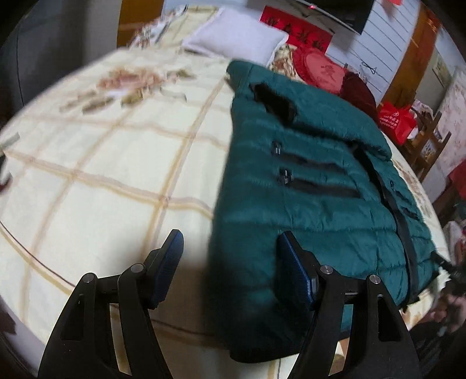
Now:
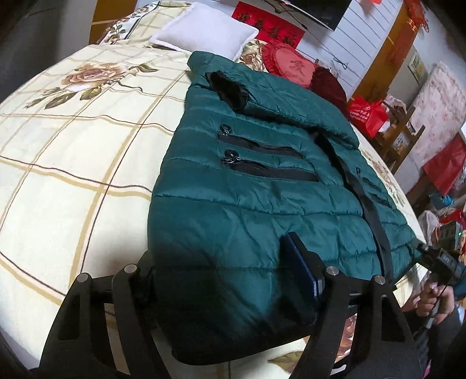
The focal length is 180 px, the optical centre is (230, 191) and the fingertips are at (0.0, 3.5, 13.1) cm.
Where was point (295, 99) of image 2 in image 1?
[335, 113]
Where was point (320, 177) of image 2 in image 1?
[361, 194]
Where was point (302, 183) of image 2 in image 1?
[347, 201]
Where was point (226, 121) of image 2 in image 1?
[277, 136]
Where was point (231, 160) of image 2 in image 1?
[286, 180]
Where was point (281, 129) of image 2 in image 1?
[325, 143]
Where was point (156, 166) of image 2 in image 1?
[213, 181]
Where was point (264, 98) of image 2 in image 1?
[309, 113]
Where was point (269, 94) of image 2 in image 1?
[313, 108]
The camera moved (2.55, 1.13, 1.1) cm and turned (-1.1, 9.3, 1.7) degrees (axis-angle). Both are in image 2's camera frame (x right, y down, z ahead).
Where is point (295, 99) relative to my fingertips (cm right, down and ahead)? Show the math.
Match in image 1: (335, 113)
Lens distortion: too large to triangulate
Depth by eye ≈ 26.8 cm
Right of the camera ≈ 11.1 cm
Down from the camera ≈ -15.7 cm
From the fingertips = (right, down, depth) − fingertips = (11.1, -15.7, 26.8) − (0.0, 3.5, 13.1) = (11.1, -19.2, 13.7) cm
If I closed now, would that point be between the fingertips? no
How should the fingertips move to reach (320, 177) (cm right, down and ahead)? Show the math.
Match in image 1: (361, 194)
Lens distortion: too large to triangulate
Depth by eye ≈ 18.7 cm
Right of the camera ≈ 10.2 cm
Down from the camera ≈ -1.5 cm
From the fingertips = (right, down, depth) − fingertips = (10.2, -1.5, 18.7) − (0.0, 3.5, 13.1) = (10.2, -5.0, 5.6) cm
If I closed now, would that point be between the fingertips? no
